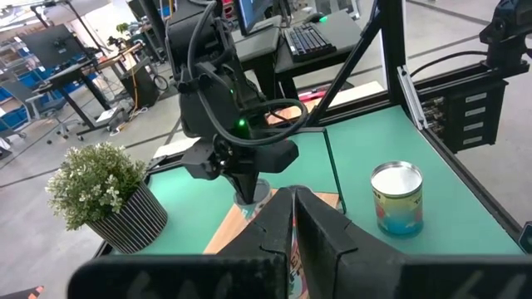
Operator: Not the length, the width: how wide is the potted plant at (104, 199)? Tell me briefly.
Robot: About 148 millimeters across.
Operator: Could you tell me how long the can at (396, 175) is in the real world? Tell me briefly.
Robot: Around 109 millimeters long.
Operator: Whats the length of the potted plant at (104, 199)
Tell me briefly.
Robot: Roughly 229 millimeters.
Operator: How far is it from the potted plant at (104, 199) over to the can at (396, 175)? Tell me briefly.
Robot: Looks like 490 millimeters.
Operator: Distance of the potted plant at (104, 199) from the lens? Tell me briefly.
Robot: Close to 482 millimeters.
